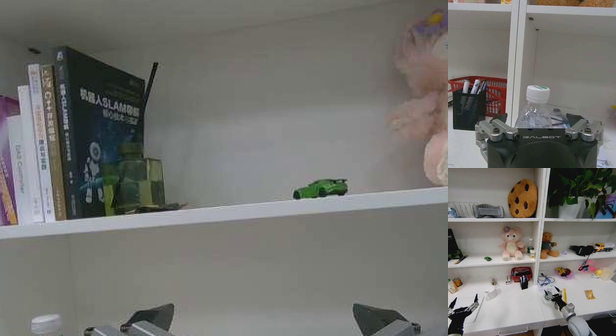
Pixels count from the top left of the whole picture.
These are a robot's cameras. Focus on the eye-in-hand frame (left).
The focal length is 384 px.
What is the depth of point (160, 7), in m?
0.603
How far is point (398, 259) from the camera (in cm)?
66.7
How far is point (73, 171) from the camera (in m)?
0.572
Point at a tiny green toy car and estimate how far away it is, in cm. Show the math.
Pixel: (320, 188)
Endpoints: (293, 191), (347, 186)
Apparent size = √((347 - 293)² + (191 - 186)²) = 54 px
Physical size ≈ 7.6 cm
Depth = focal length · physical size / apparent size = 384 · 7.6 / 54 = 54.0 cm
